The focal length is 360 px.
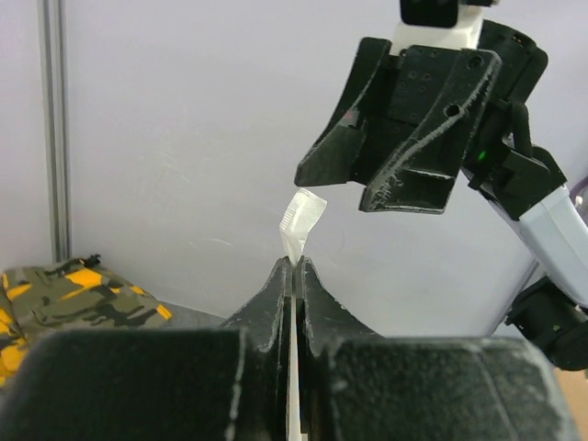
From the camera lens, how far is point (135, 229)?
0.802 meters

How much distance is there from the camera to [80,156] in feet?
2.440

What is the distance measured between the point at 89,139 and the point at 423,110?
0.712m

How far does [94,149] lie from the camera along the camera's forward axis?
28.93 inches

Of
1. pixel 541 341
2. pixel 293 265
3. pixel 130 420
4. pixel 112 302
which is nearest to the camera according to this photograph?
pixel 130 420

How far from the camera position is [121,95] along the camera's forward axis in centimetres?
68.5

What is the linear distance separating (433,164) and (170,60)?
590mm

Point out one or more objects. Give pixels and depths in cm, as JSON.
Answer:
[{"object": "straw", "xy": [299, 220], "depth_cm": 13.5}]

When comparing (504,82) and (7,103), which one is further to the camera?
(7,103)

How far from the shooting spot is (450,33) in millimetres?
234

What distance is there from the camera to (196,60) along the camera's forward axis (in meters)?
0.648

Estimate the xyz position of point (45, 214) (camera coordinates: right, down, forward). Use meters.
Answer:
(-0.544, -0.016, 0.762)

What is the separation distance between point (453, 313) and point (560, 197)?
54.3 cm

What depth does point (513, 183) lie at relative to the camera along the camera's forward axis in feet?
1.008

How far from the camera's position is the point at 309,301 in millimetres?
97

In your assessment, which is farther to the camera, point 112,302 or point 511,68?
point 112,302

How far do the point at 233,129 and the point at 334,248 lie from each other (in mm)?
320

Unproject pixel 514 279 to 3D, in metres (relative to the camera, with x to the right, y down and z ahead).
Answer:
(0.457, 0.123, 0.761)
